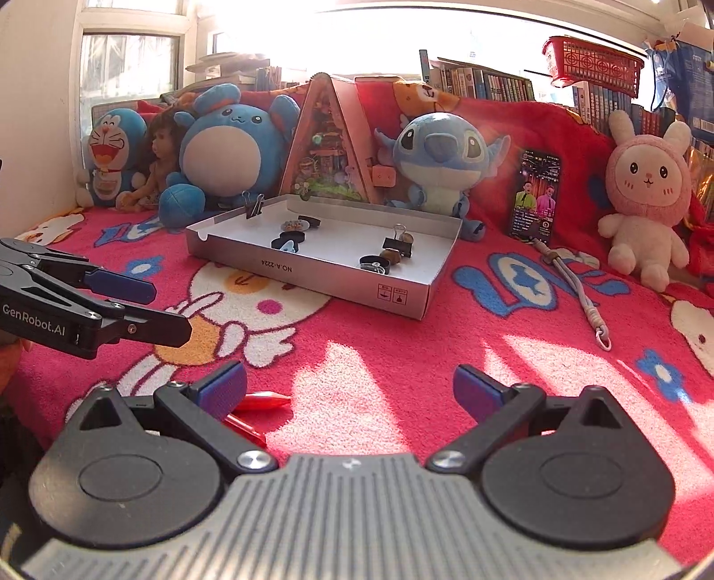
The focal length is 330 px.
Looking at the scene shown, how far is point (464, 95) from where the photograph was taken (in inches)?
21.26

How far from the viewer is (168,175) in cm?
52.4

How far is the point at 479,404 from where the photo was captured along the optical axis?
0.104 meters

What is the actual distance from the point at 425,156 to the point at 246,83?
42.4 centimetres

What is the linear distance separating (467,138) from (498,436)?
0.455 m

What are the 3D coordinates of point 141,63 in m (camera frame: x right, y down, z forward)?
(-0.623, -0.649, 0.664)

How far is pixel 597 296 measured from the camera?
0.323 metres

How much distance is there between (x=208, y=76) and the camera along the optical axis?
698 mm

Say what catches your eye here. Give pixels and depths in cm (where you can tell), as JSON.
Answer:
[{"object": "black binder clip", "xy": [398, 243], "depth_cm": 39.1}, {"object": "cord", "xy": [579, 291]}, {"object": "shallow white cardboard box", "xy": [402, 297], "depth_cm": 27.8}]

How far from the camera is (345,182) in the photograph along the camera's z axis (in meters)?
0.514

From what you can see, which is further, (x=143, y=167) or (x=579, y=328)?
(x=143, y=167)

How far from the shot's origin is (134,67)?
0.654m

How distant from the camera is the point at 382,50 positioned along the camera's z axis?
0.671 metres

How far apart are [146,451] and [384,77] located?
657 millimetres

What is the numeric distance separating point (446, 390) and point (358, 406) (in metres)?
0.061

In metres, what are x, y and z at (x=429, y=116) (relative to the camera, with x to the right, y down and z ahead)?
(0.115, -0.252, 0.445)

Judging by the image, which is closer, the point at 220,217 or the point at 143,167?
the point at 220,217

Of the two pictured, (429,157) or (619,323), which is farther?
(429,157)
